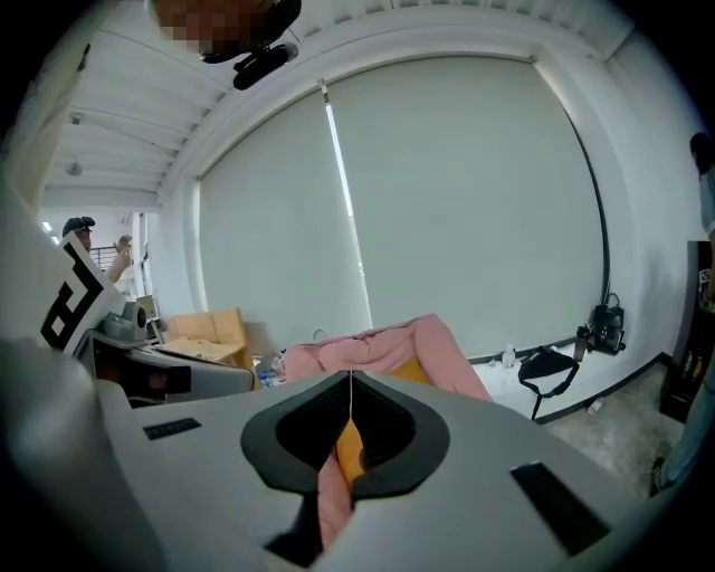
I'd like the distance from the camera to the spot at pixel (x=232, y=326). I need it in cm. In this image, the depth of the spot at pixel (x=232, y=326) is roughly 108.0 cm.
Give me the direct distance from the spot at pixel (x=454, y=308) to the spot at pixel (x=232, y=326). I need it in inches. A string stretched from the spot at pixel (x=454, y=308) to the spot at pixel (x=232, y=326) would measure 58.6 in.
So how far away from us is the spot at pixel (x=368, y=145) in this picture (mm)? The spot at pixel (x=368, y=145) is at a depth of 815 mm.
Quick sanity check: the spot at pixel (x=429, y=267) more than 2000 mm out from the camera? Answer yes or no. no
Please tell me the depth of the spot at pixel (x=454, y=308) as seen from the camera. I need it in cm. From the lens, the spot at pixel (x=454, y=308) is about 84.7 cm away.
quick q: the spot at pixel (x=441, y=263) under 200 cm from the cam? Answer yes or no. yes
